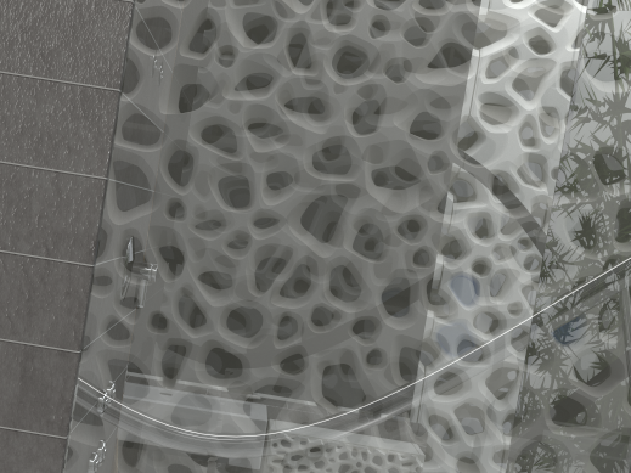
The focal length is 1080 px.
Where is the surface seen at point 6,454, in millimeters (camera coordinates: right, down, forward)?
(-471, 333, 1601)

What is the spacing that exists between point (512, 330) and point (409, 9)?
0.50 meters

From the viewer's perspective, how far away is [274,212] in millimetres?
1620

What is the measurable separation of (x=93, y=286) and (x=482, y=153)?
24.2 inches

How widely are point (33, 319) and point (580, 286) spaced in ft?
2.69

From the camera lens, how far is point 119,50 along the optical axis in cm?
160

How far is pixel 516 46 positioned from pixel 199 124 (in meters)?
0.48

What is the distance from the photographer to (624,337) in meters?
1.65

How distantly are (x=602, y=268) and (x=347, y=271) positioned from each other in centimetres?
38

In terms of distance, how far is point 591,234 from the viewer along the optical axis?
1648 millimetres

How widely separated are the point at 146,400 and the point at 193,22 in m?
0.57

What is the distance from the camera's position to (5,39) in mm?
1591

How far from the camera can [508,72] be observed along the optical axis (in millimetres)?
1637

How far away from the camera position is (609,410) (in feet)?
5.43

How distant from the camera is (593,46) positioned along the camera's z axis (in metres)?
1.64

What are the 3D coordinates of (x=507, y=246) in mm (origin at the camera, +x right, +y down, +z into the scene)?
(283, 15, 1641)

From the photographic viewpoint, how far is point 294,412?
1.63m

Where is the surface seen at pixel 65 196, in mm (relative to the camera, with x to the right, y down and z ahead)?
(-377, -61, 1600)
